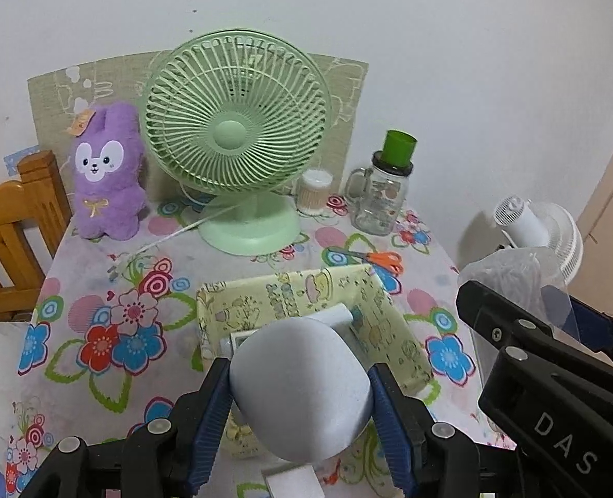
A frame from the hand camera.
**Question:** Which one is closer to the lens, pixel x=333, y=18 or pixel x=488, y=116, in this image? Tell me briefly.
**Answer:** Pixel x=333, y=18 is in front.

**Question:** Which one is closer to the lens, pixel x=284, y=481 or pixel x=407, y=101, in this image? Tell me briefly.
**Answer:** Pixel x=284, y=481 is in front.

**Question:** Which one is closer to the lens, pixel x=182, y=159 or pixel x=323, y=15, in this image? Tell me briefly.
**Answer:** Pixel x=182, y=159 is in front.

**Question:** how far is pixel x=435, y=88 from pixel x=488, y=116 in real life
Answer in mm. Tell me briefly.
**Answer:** I'd say 178 millimetres.

